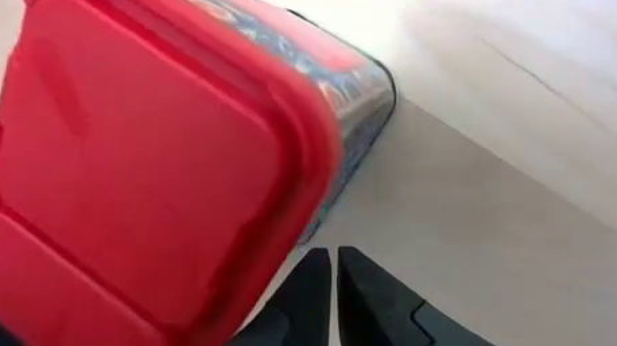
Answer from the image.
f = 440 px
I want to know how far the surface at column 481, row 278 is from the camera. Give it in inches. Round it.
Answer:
About 5 in
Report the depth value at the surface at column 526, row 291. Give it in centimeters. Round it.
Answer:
About 13 cm
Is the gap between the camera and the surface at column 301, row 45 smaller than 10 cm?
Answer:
Yes
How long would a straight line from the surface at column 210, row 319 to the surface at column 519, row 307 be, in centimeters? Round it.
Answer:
About 10 cm
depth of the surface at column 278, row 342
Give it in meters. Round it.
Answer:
About 0.06 m
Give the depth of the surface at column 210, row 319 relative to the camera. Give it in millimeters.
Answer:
About 61 mm
